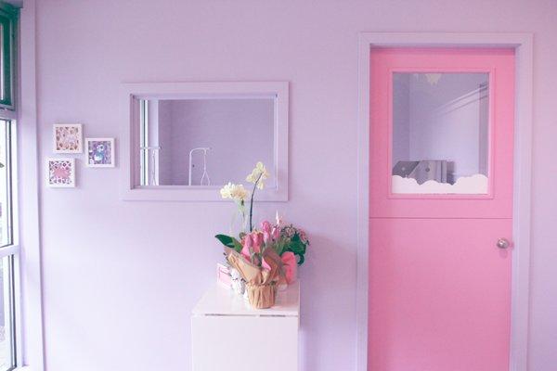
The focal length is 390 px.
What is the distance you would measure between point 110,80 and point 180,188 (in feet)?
2.51

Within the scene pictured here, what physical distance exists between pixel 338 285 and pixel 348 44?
1.38 m

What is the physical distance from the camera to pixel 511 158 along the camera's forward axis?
2.25 m

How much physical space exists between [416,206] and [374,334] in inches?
31.2

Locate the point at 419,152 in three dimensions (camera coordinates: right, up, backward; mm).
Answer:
(829, 194, -2277)

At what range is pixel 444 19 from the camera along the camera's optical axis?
2188 mm

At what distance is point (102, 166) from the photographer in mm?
2277

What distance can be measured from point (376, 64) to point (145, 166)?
1517 millimetres

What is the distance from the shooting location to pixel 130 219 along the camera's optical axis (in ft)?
7.51

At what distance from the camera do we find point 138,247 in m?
2.29

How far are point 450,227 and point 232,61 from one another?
1.59 metres

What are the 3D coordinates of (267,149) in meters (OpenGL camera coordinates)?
(-0.07, 0.22, -2.36)

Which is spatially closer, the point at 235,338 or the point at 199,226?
the point at 235,338

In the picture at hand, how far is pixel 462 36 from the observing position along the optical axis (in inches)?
85.4

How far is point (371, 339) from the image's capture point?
2273 mm

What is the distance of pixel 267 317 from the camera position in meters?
1.72

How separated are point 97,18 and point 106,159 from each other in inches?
32.8

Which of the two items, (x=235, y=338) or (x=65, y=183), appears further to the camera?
(x=65, y=183)

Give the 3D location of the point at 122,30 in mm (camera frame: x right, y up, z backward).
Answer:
(-918, 912, -2268)

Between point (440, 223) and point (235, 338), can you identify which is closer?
point (235, 338)

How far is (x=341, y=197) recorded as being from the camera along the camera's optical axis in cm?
222
